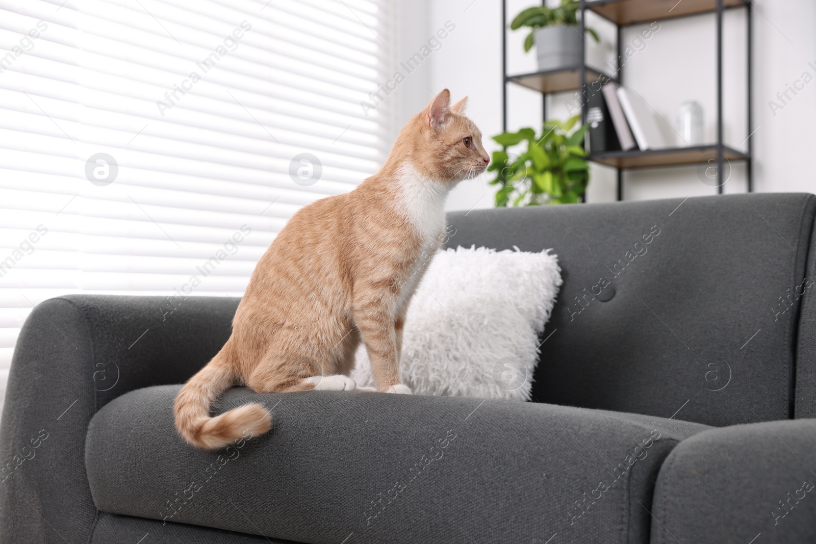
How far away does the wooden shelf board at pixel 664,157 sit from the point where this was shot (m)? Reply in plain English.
The distance from the camera to the wooden shelf board at pixel 664,157 is 4.18 metres.

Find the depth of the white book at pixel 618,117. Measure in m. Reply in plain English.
The photo places the white book at pixel 618,117 at a depth of 4.21 metres.

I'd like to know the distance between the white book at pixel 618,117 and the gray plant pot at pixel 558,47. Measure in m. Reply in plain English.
The vector from the white book at pixel 618,117 to the gray plant pot at pixel 558,47 has a length of 0.39 metres.

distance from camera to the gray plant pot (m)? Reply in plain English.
The estimated depth of the gray plant pot from the camera is 4.32 metres.

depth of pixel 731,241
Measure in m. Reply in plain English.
The distance between the lens and pixel 731,241 is 2.80 metres.

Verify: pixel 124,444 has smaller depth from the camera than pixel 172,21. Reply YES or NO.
YES.

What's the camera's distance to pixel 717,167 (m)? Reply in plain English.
Measured from the camera, pixel 717,167 is 4.03 metres away.

